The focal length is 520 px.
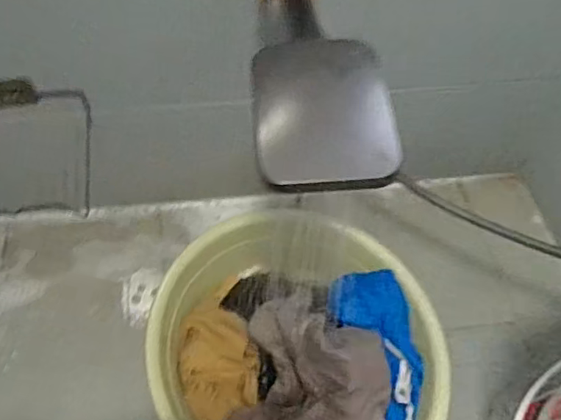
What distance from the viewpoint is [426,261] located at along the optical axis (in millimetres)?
1048

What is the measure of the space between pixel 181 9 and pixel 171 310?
1.416ft

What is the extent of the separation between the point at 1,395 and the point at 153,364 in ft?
0.943

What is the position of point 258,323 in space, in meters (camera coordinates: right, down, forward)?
(-0.035, 0.153, 0.743)

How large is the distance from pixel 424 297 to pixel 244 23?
0.480 m

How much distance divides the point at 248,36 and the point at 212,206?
33.1 centimetres

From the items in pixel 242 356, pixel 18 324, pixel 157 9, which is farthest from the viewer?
pixel 18 324

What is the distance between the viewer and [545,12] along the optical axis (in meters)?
0.818

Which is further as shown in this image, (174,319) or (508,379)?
(508,379)

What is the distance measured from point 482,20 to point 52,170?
706 millimetres

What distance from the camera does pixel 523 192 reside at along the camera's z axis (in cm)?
105.1

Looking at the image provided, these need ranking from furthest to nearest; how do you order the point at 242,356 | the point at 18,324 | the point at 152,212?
1. the point at 152,212
2. the point at 18,324
3. the point at 242,356

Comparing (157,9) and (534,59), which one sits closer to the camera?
(157,9)

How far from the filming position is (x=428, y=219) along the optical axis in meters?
1.035

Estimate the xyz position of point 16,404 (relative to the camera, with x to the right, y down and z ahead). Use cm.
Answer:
(-40.7, 29.8, 78.7)

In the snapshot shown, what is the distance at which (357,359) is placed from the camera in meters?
0.710

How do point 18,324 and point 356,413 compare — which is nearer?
point 356,413

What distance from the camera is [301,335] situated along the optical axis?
70.9cm

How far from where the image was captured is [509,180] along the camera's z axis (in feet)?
3.451

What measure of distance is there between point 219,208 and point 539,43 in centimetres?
57.7

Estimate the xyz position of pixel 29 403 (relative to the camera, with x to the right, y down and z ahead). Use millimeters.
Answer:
(-389, 299, 794)

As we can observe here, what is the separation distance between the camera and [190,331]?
2.610 feet

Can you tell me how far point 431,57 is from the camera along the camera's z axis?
36.74 inches
